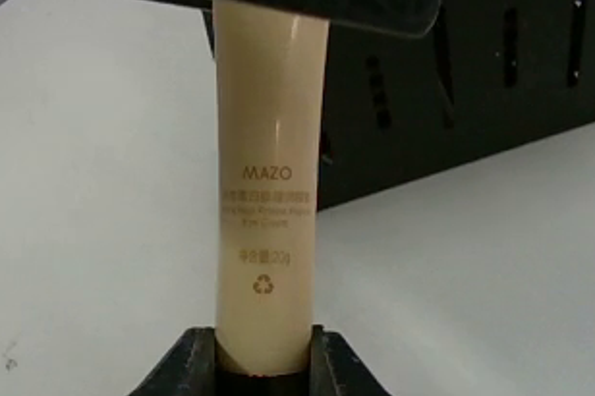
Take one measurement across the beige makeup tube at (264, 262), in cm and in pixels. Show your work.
Real size ≈ 1.7 cm
Edge pixels: (219, 262), (313, 262)
Apparent size = 313 − 219 = 94 px
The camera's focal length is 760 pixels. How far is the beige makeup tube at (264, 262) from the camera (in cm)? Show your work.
Depth = focal length × real size / apparent size = 760 × 1.7 / 94 = 13.7 cm
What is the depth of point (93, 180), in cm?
47.0
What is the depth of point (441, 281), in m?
0.372
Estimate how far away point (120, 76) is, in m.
0.514
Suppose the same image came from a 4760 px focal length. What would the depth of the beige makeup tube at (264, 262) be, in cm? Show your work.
Depth = focal length × real size / apparent size = 4760 × 1.7 / 94 = 86.1 cm
